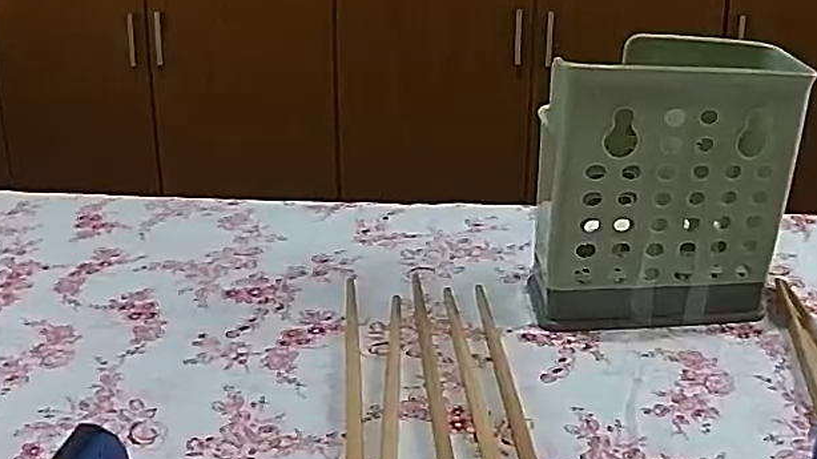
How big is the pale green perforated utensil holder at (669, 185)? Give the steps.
Actual size ≈ 15.3 cm
Edges: (661, 326), (684, 36)
Size in pixels = √((684 - 661)² + (326 - 36)²) = 291 px
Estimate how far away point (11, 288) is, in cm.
41.7
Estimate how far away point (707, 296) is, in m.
0.418
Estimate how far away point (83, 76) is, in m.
1.502
